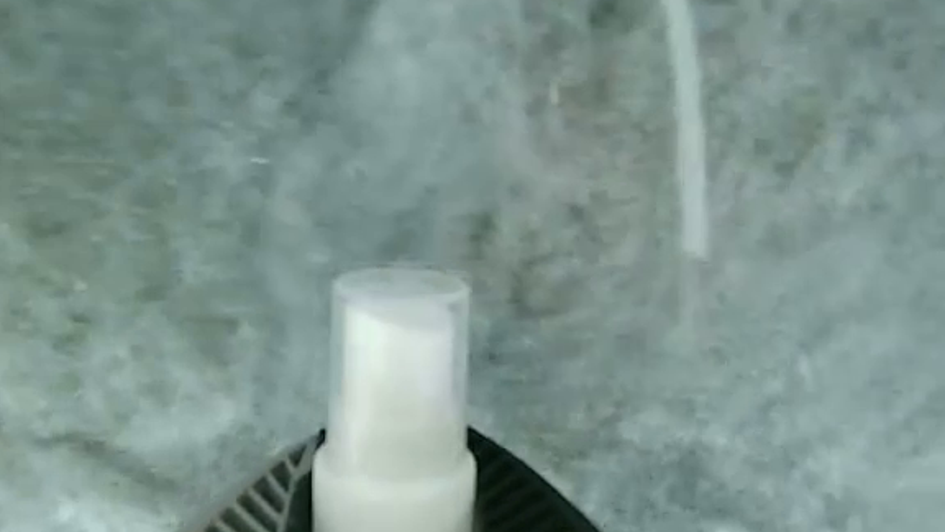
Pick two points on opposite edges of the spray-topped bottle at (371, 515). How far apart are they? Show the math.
Real size ≈ 2.5 cm
Edges: (314, 512), (471, 522)
Size in pixels = sqrt((471 - 314)^2 + (522 - 512)^2) = 157 px
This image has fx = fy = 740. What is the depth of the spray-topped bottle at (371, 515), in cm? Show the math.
Distance = focal length * real size / size in pixels = 740 * 2.5 / 157 = 11.8 cm
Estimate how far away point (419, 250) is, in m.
0.14
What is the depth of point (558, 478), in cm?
15.6
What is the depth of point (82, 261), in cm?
14.0
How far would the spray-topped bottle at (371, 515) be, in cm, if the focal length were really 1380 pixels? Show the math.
Distance = focal length * real size / size in pixels = 1380 * 2.5 / 157 = 22.0 cm
